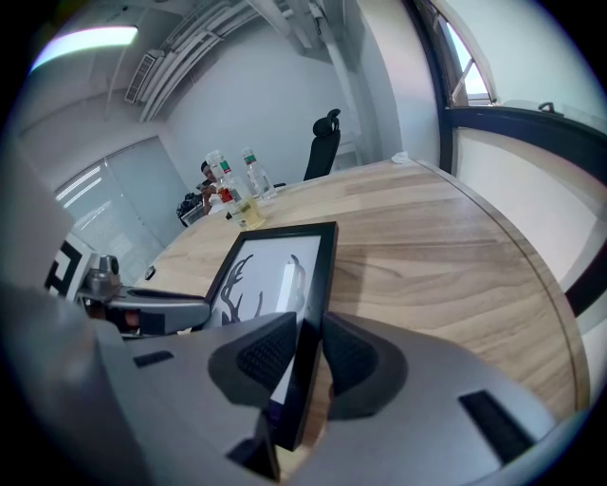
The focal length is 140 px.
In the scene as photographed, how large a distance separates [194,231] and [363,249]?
82.8cm

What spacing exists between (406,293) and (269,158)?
2216 millimetres

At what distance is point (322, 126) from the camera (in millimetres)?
861

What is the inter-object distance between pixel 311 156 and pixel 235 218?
1.058m

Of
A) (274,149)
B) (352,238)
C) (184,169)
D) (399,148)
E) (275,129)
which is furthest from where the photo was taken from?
(184,169)

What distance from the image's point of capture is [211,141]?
1723 millimetres

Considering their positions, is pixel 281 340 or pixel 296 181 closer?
pixel 281 340

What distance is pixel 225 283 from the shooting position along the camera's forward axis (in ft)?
0.492

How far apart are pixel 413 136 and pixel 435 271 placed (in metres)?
0.907

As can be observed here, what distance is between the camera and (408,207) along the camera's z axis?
212 millimetres

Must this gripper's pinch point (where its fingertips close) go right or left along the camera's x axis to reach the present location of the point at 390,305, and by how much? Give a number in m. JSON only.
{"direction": "right", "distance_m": 0.082}

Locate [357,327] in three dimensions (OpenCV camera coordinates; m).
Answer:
(0.028, 0.051, 0.074)

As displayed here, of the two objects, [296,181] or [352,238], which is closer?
[352,238]

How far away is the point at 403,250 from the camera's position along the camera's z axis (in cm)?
15.4

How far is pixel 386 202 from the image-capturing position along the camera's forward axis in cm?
24.5

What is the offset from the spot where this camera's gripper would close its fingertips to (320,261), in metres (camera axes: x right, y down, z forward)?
(0.017, -0.034, 0.025)

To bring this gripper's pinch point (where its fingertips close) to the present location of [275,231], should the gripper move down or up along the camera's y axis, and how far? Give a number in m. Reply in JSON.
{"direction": "up", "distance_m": 0.064}

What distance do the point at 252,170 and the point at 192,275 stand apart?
0.399 meters

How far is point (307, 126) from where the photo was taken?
150.9cm

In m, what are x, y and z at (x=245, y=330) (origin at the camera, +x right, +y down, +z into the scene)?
(-0.035, 0.049, 0.067)

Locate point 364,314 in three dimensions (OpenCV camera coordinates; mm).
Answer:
(51, 68, 117)

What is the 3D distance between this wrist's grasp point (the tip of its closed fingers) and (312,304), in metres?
0.013

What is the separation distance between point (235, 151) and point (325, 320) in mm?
2487

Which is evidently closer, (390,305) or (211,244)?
(390,305)

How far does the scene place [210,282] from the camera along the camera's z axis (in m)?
0.235

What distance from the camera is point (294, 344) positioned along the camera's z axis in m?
0.099

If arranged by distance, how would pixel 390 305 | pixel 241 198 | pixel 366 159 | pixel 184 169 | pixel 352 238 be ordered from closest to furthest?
1. pixel 390 305
2. pixel 352 238
3. pixel 241 198
4. pixel 366 159
5. pixel 184 169
